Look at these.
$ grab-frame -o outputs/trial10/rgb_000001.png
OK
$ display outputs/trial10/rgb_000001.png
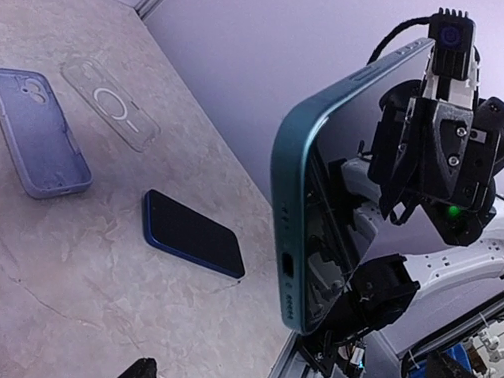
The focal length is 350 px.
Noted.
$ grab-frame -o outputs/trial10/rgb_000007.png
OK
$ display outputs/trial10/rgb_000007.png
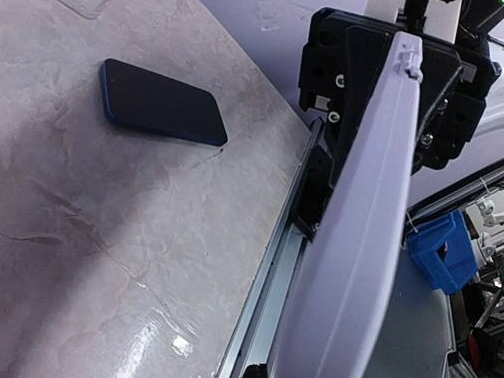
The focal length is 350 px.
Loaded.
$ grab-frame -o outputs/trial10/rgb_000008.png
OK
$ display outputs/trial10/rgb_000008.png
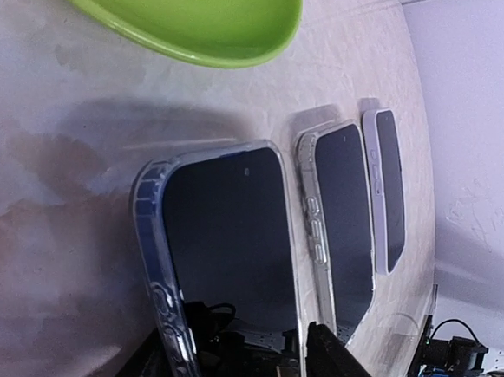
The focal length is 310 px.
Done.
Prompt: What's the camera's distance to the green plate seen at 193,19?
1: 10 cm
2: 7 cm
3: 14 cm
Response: 1: 10 cm

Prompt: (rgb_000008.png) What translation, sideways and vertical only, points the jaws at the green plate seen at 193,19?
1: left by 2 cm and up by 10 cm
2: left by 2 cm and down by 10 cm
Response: 1: left by 2 cm and up by 10 cm

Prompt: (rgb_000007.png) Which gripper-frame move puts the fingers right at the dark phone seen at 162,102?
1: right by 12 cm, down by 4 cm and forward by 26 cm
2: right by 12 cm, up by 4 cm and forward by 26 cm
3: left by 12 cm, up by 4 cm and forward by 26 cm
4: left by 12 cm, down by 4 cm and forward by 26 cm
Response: 3: left by 12 cm, up by 4 cm and forward by 26 cm

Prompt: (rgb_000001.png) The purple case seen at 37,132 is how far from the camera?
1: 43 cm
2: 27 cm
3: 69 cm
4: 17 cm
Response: 2: 27 cm

